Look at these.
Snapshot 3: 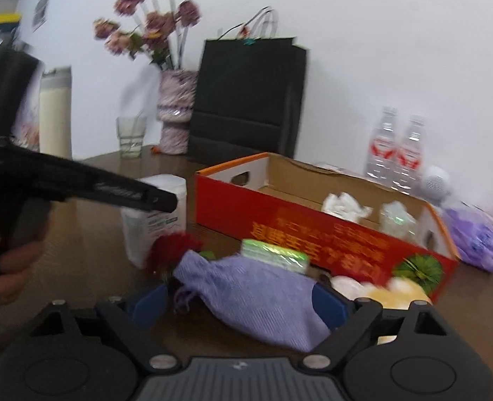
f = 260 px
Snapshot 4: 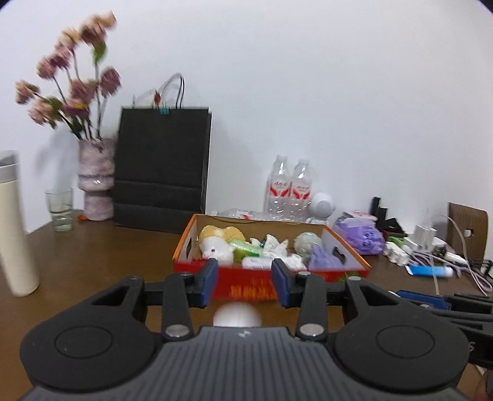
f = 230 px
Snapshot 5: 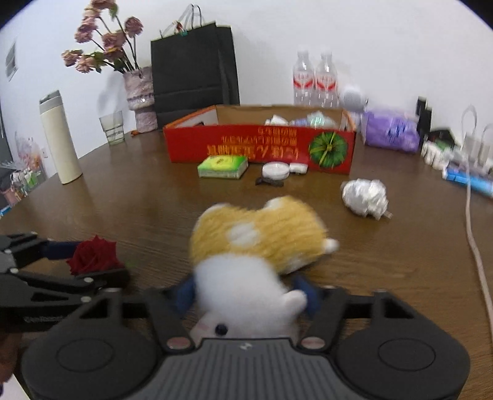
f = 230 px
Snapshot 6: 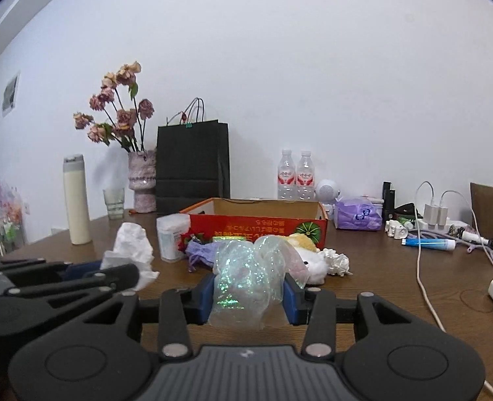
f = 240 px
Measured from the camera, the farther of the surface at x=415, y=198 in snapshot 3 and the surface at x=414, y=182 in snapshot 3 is the surface at x=414, y=182 in snapshot 3.
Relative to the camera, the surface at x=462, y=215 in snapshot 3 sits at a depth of 36.7 centimetres.
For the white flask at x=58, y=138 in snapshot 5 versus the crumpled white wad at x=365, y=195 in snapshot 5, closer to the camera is the crumpled white wad.
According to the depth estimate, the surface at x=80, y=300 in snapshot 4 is 27.1 centimetres from the camera.
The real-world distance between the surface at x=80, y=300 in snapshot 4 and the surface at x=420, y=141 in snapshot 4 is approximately 109.8 centimetres.
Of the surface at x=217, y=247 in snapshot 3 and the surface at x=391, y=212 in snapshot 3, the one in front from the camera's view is the surface at x=217, y=247 in snapshot 3.
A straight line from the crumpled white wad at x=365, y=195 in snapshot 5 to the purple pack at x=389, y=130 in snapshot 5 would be 32.0 centimetres long.
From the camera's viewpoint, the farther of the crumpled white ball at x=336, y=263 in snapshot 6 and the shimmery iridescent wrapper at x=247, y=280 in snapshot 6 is the crumpled white ball.
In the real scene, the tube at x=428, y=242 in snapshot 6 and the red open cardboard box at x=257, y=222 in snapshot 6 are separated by 42.9 centimetres, point to point.
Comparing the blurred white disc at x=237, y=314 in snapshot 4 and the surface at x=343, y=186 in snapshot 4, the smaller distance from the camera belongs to the blurred white disc at x=237, y=314 in snapshot 4.
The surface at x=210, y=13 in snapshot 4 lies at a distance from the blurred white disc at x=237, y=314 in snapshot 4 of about 80.1 centimetres.
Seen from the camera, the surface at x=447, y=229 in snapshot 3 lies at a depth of 35.7 centimetres.
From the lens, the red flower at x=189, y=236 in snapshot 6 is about 43.8 centimetres away.
